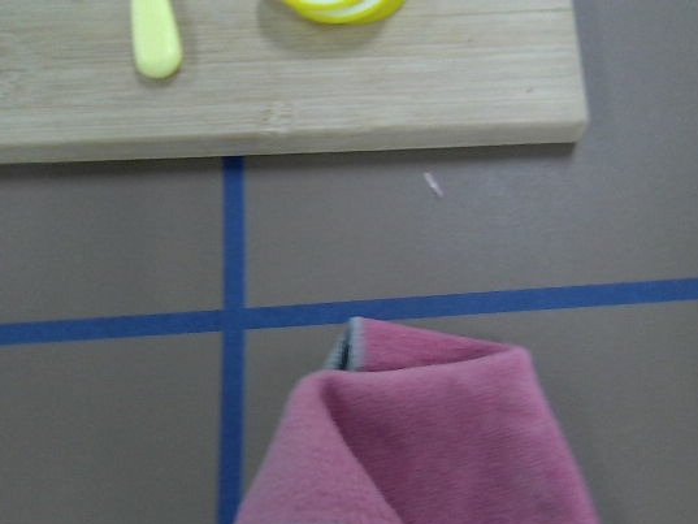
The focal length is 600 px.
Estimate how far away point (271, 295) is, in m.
0.272
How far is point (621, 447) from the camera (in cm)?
25.0
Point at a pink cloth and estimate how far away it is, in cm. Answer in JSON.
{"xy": [423, 460], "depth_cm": 22.1}
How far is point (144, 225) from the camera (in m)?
0.284
